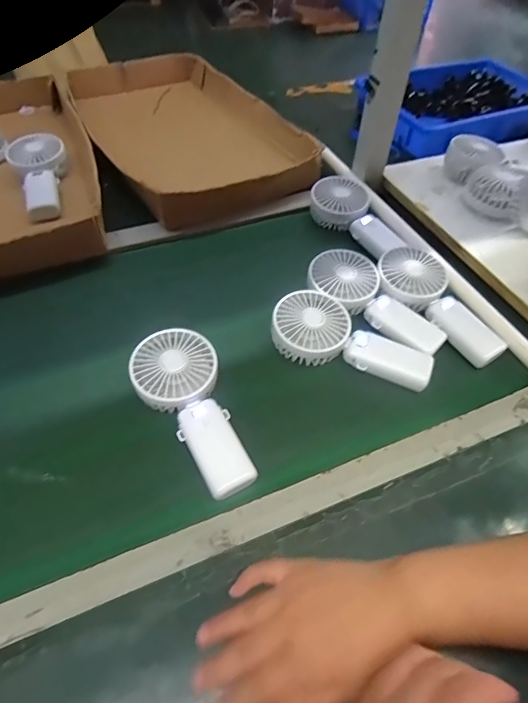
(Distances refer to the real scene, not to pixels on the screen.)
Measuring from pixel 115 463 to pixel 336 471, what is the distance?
8.70 inches

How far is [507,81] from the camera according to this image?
887 mm

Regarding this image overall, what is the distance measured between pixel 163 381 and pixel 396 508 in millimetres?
249

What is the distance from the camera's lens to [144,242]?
0.60 meters

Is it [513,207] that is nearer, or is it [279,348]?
[279,348]

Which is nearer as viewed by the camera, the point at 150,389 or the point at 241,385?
the point at 150,389

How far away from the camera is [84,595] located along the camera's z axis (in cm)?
33.1

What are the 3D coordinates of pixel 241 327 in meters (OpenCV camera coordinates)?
(-0.035, -0.038, 0.662)

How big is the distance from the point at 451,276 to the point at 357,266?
12.2 centimetres

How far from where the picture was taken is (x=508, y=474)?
39.7 centimetres

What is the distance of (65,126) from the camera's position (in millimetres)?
786

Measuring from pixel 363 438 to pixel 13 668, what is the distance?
1.161 feet

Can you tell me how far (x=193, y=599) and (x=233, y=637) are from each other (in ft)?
0.15

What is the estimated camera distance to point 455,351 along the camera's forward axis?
49.9 centimetres

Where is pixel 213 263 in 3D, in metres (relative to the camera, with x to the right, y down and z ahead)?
(-0.077, -0.133, 0.642)

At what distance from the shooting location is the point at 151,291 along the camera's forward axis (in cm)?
60.6

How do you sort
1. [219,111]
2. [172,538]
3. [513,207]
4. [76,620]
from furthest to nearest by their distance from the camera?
[219,111] > [513,207] > [172,538] > [76,620]

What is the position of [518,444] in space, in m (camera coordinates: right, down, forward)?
(0.251, 0.091, 0.414)

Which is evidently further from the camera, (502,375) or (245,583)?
(502,375)

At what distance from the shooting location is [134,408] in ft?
1.54

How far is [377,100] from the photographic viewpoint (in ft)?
1.95

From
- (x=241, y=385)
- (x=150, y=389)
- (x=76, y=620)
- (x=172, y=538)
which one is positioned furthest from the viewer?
(x=241, y=385)

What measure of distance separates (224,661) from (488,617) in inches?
7.11
